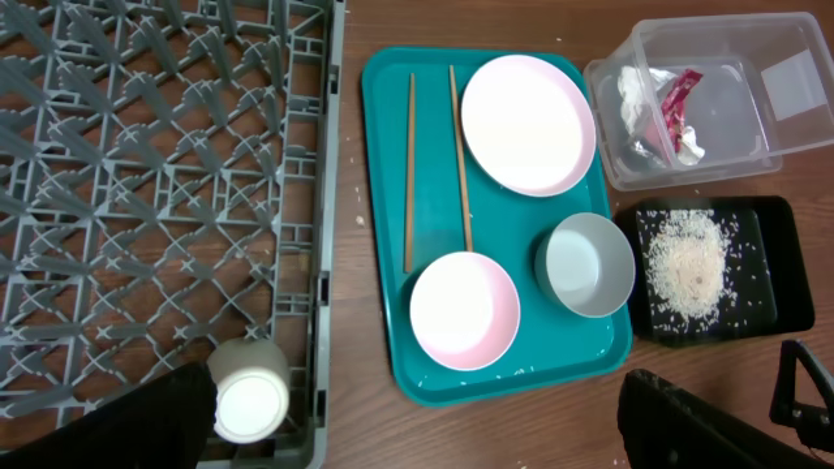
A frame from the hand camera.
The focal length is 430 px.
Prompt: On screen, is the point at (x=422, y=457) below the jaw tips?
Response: yes

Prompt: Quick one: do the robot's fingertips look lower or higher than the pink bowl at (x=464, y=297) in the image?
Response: lower

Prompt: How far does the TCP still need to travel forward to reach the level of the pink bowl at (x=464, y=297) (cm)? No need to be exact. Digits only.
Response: 31

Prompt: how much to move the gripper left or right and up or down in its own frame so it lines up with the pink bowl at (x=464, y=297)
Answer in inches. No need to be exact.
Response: 2 right, then 8 down

